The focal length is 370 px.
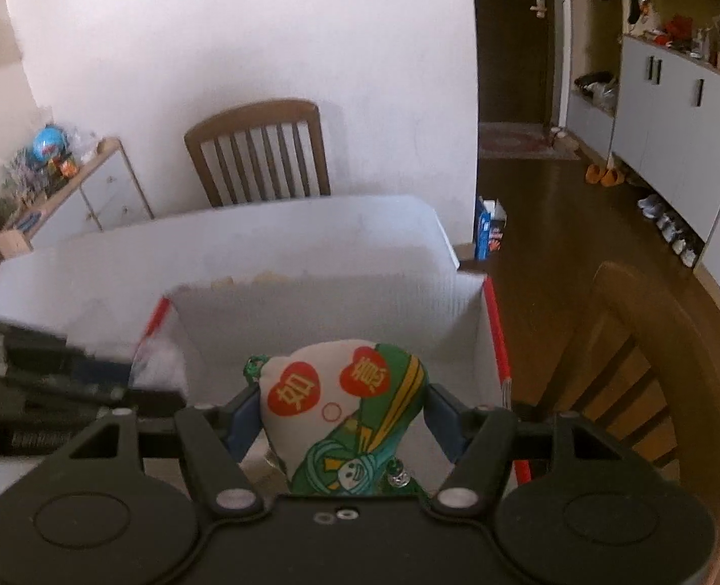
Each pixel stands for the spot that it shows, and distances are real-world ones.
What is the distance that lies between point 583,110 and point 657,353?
255.2 cm

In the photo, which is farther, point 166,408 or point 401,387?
point 166,408

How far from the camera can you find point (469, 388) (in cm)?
32.4

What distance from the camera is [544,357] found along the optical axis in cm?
118.6

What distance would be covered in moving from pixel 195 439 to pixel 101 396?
97mm

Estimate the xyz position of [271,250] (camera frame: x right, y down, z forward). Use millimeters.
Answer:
(-124, -59, 516)

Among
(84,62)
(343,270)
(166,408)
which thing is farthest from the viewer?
(84,62)

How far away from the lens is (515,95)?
242.1 cm

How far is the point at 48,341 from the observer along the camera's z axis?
0.528ft

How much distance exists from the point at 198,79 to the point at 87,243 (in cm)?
71.2

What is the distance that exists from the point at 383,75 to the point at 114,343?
3.484ft

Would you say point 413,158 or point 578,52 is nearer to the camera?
point 413,158

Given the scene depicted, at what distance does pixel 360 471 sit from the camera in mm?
114

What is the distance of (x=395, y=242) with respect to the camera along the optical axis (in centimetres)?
49.6

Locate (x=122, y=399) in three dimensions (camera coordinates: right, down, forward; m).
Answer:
(-0.110, 0.049, 0.145)

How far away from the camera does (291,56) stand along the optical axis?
3.283 ft

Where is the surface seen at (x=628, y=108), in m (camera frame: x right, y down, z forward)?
(1.577, -1.083, 1.597)

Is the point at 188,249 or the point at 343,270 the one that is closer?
the point at 343,270

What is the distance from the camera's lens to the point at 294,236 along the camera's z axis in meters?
0.534

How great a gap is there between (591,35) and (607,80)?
1.205 feet

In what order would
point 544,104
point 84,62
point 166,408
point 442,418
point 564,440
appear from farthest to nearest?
point 544,104
point 84,62
point 166,408
point 442,418
point 564,440

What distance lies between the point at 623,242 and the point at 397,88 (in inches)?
54.13

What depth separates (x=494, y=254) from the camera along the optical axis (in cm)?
159.2
